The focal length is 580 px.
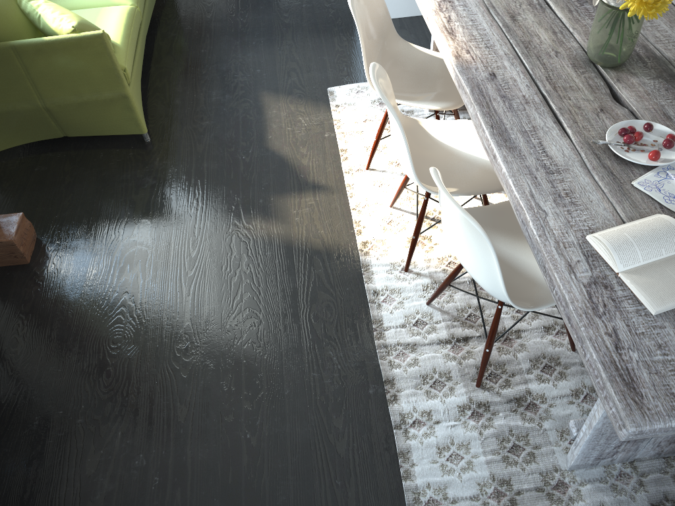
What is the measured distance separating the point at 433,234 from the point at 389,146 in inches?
25.1

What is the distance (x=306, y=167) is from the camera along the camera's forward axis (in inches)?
114

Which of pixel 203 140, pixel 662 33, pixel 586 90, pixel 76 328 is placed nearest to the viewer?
pixel 586 90

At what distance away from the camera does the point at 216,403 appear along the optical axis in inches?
81.0

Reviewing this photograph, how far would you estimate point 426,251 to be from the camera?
2468mm

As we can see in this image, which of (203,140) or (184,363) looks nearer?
(184,363)

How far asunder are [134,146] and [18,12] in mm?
795

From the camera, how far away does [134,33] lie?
10.2 ft

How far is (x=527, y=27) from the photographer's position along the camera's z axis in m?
2.13

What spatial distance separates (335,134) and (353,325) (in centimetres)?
122

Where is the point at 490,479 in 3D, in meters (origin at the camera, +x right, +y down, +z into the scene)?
(0.48, 0.71, 1.82)

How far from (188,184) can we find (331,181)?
0.70m

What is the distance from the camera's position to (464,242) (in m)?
1.68

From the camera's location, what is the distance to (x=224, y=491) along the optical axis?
1.85m

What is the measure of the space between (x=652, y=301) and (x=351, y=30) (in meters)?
3.01

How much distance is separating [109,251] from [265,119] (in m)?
1.12

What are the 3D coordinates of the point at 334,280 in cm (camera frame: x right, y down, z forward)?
(-1, 11, 240)

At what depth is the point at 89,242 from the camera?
2.63 metres

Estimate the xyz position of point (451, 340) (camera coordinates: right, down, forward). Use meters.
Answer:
(0.42, 0.33, 2.17)

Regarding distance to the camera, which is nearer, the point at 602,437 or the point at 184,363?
the point at 602,437

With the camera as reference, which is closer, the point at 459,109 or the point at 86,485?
the point at 86,485

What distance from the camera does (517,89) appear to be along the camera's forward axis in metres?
1.87

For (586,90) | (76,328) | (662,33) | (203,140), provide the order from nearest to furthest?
(586,90), (662,33), (76,328), (203,140)
